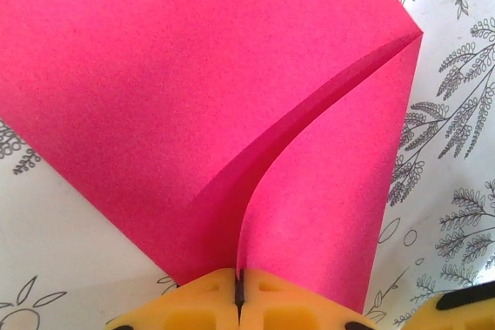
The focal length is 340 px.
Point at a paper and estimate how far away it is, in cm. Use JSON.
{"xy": [158, 76], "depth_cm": 7.7}
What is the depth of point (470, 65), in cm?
11.6
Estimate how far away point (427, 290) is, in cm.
12.8
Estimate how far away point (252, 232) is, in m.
0.091
